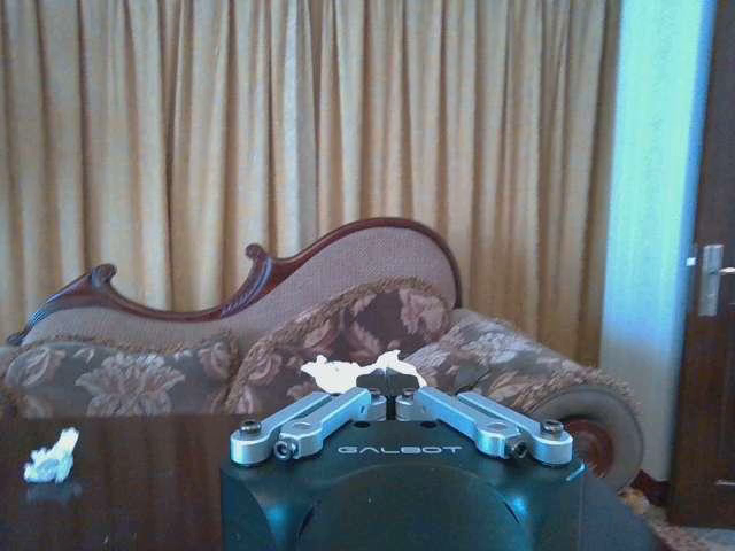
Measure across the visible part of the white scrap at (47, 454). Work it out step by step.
True size ≈ 4.2 cm
Edges: (31, 451), (72, 459)
Size in pixels = √((72 − 31)² + (459 − 451)²) = 42 px
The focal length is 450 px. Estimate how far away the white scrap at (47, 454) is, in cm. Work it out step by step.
Distance from the camera = focal length × true size ÷ size in pixels = 450 × 4.2 ÷ 42 = 45.0 cm
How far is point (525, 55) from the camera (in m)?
2.28
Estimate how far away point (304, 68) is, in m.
2.15
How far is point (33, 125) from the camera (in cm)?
205.0
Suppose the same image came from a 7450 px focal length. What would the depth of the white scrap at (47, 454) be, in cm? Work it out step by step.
Distance from the camera = focal length × true size ÷ size in pixels = 7450 × 4.2 ÷ 42 = 745.0 cm
